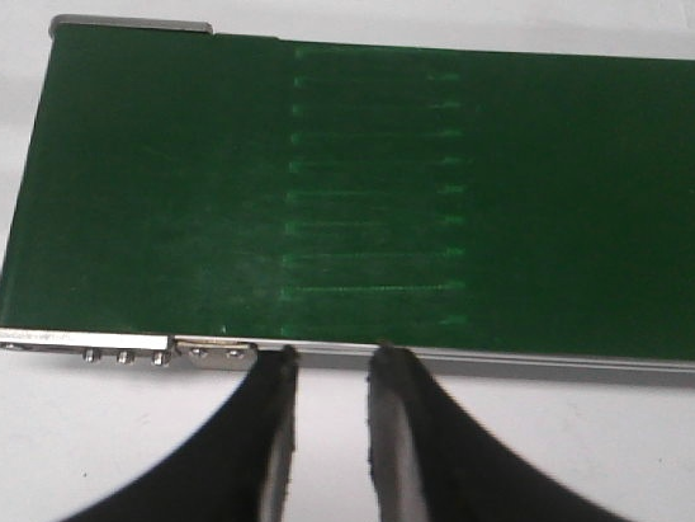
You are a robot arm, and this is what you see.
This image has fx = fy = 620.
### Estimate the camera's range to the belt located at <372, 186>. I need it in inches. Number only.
11.2

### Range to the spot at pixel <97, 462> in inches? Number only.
12.1

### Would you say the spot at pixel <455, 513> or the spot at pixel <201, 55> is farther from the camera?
spot at pixel <201, 55>

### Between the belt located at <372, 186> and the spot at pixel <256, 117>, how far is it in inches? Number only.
2.5

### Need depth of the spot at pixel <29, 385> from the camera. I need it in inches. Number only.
12.5

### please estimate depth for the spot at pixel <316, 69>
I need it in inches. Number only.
11.8

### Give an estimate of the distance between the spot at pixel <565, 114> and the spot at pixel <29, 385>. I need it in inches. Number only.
11.7

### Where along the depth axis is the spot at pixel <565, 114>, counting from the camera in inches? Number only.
11.8

